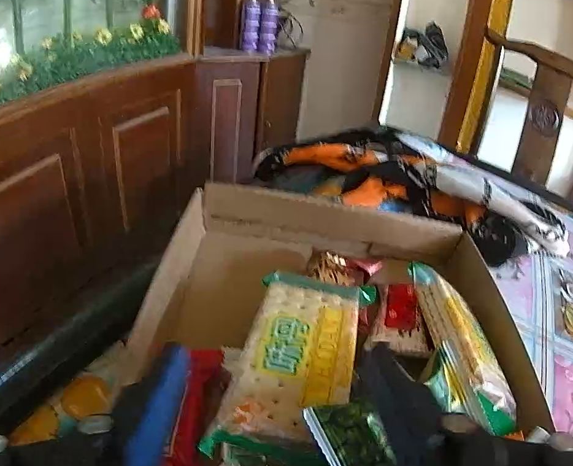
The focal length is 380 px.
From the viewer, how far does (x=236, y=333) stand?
8.27 inches

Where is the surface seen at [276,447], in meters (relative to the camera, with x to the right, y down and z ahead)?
(-0.003, 0.077, 0.120)

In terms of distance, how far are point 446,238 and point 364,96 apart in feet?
4.583

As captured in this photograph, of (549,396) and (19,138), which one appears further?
(19,138)

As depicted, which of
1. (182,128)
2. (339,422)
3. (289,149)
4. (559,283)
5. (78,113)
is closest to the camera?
(339,422)

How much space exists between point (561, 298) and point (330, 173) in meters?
0.273

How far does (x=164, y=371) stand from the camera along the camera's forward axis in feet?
0.324

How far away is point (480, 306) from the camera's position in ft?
0.745

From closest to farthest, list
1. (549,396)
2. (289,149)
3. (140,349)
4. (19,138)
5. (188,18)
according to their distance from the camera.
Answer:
(140,349), (549,396), (289,149), (19,138), (188,18)

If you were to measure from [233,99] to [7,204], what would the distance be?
2.780 ft

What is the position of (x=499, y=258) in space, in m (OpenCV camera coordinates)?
(0.194, 0.021, 0.304)

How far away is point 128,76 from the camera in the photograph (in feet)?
2.947

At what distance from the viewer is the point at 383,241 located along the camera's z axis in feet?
0.900

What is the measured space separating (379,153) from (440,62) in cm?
107.1

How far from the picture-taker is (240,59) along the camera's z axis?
120.0 centimetres

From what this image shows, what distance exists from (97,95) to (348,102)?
1.069 metres

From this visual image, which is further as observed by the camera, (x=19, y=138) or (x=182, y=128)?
(x=182, y=128)

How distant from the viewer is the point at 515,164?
36.02 inches

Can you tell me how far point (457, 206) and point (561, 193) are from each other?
4.470 feet

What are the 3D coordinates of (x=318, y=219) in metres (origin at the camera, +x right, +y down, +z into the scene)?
(0.022, -0.010, 0.268)

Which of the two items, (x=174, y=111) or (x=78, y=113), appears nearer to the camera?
(x=78, y=113)

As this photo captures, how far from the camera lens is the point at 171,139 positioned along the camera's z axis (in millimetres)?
1182

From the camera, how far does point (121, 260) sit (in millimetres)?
1132
